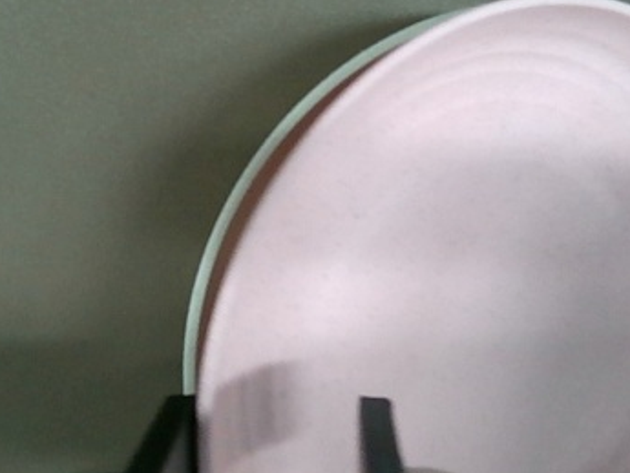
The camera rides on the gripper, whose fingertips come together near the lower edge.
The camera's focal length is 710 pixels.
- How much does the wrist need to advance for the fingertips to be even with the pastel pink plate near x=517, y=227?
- 5.2 cm in the pointing direction.
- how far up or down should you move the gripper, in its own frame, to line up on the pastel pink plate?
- 4.9 cm up in the wrist view.
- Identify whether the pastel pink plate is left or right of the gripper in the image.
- Right, no doubt.
